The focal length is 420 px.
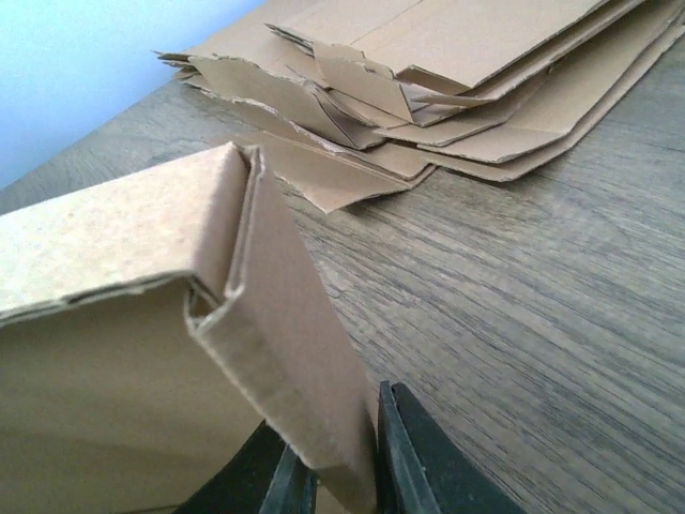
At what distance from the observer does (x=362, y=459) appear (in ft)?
0.27

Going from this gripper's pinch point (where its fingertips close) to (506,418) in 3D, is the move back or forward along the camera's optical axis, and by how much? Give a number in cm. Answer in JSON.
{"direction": "forward", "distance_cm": 5.4}

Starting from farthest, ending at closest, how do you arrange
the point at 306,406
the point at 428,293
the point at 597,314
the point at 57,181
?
the point at 57,181 → the point at 428,293 → the point at 597,314 → the point at 306,406

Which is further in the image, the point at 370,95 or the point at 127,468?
the point at 370,95

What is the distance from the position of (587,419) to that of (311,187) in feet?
0.55

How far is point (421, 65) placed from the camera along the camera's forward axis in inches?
12.51

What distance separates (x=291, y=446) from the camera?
0.211 ft

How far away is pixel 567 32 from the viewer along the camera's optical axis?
0.883 ft

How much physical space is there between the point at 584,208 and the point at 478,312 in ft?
0.25

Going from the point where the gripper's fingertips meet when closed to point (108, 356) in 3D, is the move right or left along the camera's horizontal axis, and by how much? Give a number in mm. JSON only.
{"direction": "left", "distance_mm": 61}

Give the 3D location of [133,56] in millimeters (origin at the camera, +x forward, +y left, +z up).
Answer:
(605, 303, 294)

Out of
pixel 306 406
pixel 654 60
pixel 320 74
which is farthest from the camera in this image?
pixel 320 74

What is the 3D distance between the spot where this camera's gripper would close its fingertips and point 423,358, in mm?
88

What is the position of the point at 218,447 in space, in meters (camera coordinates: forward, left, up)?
(0.133, 0.039, -0.061)

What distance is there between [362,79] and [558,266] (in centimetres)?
17.5

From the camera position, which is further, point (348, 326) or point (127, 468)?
point (348, 326)

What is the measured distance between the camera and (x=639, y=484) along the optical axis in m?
0.12

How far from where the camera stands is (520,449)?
5.55 inches

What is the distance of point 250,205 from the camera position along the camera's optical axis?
64 millimetres

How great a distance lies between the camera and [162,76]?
2.099 ft

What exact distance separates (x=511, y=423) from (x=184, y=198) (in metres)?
0.14

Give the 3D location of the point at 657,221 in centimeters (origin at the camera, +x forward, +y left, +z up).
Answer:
(18.2, -13.9, 1.6)

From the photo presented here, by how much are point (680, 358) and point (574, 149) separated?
0.420ft

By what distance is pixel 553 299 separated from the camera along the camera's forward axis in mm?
174

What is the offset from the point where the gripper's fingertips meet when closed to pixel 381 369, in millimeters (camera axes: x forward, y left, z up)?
(84, -16, -14)

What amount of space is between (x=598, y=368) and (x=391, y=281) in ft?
0.31
